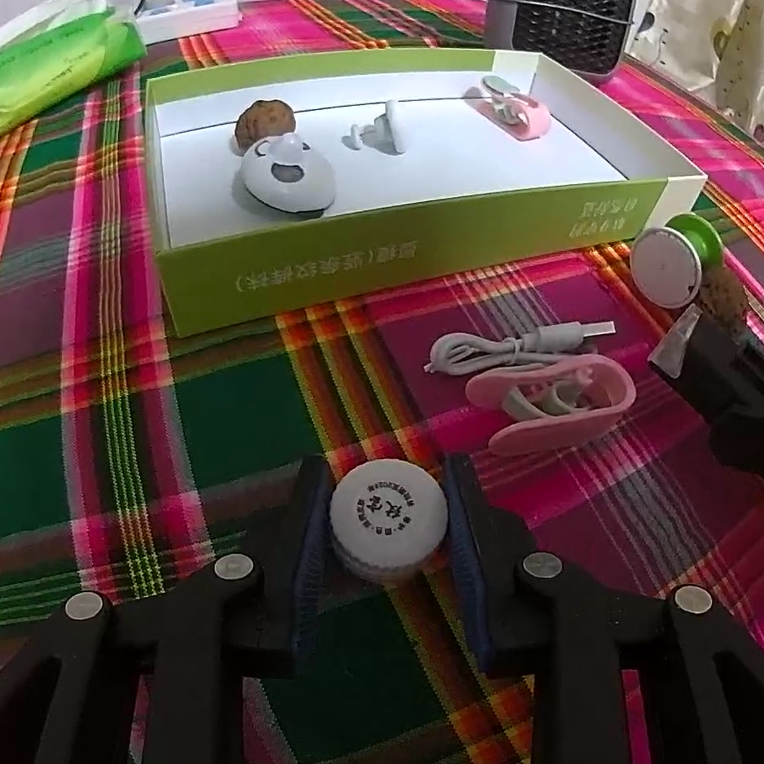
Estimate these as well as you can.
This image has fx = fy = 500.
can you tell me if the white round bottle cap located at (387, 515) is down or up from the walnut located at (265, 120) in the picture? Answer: down
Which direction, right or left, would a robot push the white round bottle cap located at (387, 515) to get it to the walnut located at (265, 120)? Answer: left
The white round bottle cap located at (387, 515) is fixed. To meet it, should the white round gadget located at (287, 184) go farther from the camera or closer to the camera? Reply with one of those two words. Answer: closer
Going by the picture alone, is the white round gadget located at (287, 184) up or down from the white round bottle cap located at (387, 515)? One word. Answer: up
